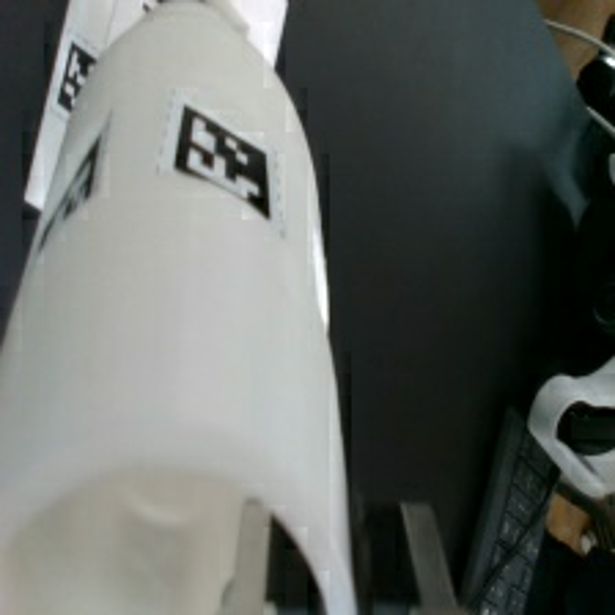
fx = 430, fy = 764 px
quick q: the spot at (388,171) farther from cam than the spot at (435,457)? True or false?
False.
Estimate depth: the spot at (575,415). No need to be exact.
The spot at (575,415) is at a depth of 0.42 meters.
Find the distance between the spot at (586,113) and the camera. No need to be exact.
The spot at (586,113) is at a depth of 0.49 meters.
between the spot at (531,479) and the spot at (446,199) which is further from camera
Comparing the spot at (446,199) and the spot at (531,479), the more distant object is the spot at (531,479).
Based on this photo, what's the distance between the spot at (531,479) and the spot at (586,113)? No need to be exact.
A string stretched from the spot at (531,479) to the spot at (586,113) would measure 0.24 meters.
